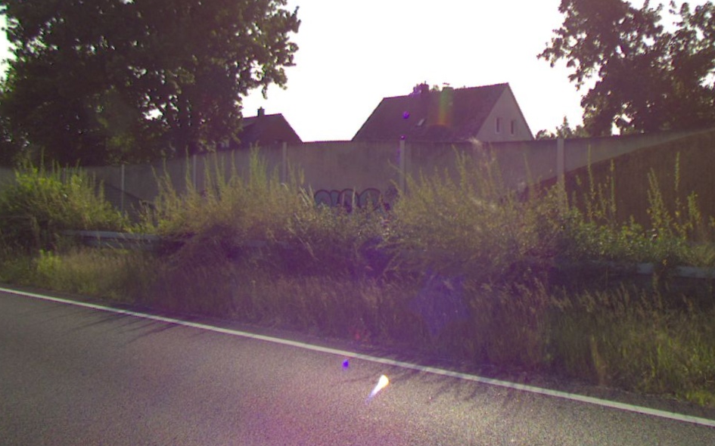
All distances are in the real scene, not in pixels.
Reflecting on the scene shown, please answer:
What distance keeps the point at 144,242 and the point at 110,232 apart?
7.52 feet

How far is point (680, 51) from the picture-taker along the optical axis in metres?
21.6

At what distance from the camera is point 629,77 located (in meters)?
21.4

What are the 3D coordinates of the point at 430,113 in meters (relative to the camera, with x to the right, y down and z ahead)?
(5.35, -7.89, 55.11)

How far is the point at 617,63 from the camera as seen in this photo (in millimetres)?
21990

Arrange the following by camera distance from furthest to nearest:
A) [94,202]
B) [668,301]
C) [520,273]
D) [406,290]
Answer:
[94,202], [406,290], [520,273], [668,301]

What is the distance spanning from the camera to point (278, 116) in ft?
226

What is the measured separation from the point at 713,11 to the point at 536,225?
15.9 meters

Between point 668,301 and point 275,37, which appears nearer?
point 668,301

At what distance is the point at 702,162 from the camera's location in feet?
62.8

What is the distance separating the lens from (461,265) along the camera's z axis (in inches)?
368

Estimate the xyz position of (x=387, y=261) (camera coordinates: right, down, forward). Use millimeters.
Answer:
(408, 499, 10218)

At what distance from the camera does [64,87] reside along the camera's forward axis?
4025cm

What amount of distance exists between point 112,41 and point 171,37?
113 inches

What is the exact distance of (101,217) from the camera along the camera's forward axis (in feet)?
53.2

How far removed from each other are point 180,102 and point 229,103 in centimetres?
516

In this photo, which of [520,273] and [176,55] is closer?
[520,273]

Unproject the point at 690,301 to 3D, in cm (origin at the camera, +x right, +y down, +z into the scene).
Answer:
(331, 75, 745)

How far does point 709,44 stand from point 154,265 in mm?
17533

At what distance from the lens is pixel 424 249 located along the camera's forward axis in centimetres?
984

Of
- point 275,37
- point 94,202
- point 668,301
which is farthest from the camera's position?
point 275,37

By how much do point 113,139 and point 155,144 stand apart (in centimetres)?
325

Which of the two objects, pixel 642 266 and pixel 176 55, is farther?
pixel 176 55
